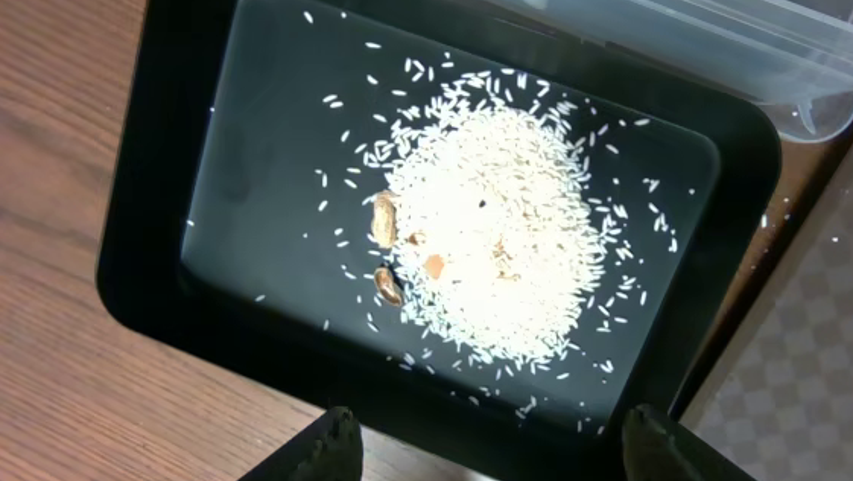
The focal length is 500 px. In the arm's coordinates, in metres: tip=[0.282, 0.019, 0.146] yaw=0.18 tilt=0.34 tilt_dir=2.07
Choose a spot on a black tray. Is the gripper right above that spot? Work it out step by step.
Black tray: pixel (181, 288)
Where the gripper would land: (518, 285)
Offset right in the picture ≈ -0.188 m
Offset up in the picture ≈ -0.010 m
Picture right, in the arm's axes = (cos(yaw), sin(yaw)) = (cos(0.18), sin(0.18)) = (0.984, 0.179)
Picture up, in the arm's axes = (-sin(yaw), cos(yaw)) = (-0.179, 0.984)
Move = offset right * picture right + offset up * picture up = -0.188 * (0.984, 0.179) + (-0.010) * (-0.179, 0.984) = (-0.183, -0.043) m
Goal = tip + move = (0.282, 0.019) + (-0.183, -0.043) = (0.099, -0.024) m
Distance to move = sqrt((-0.183)^2 + (-0.043)^2) = 0.188 m
Lined up (within 0.02 m)? 0.188 >= 0.02, so no
